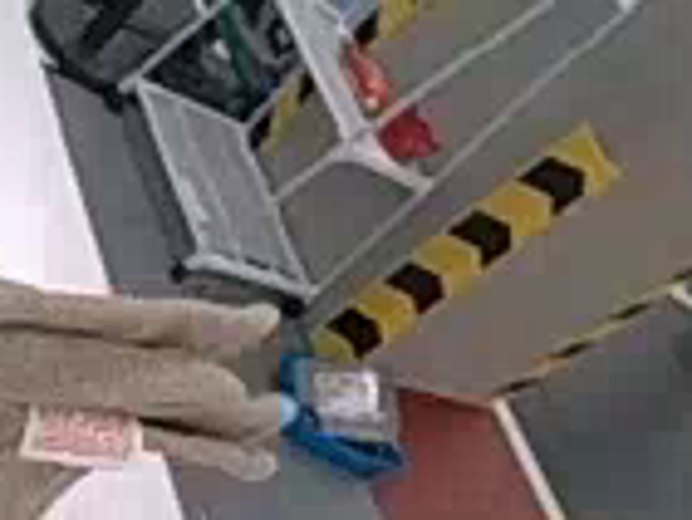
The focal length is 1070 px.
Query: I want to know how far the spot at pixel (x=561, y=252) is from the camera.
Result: 255.9 centimetres
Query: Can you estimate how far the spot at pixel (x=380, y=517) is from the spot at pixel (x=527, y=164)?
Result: 83.7 centimetres
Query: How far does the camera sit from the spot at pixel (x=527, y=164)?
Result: 237.3 centimetres
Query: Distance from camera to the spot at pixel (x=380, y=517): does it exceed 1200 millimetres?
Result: yes
